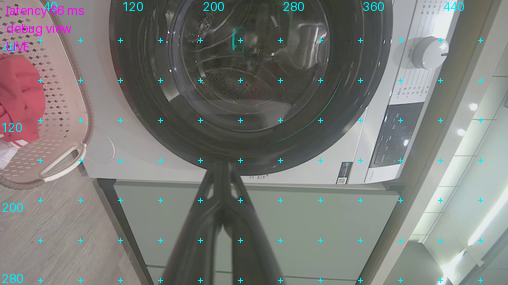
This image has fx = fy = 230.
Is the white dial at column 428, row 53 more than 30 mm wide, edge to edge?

yep

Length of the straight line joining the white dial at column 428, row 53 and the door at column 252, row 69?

The distance is about 323 mm.

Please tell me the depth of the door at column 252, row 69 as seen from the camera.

About 480 mm.

